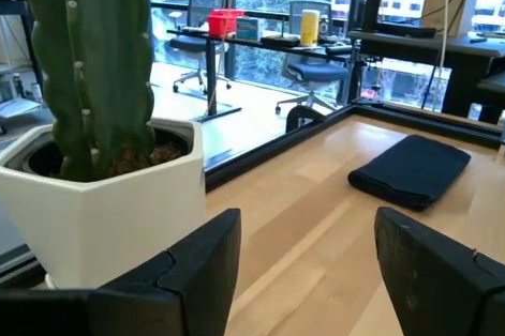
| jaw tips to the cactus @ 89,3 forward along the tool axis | 11 cm |
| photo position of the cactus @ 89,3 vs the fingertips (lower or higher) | higher |
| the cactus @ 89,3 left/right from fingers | left by 11 cm |
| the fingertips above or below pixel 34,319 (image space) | above |
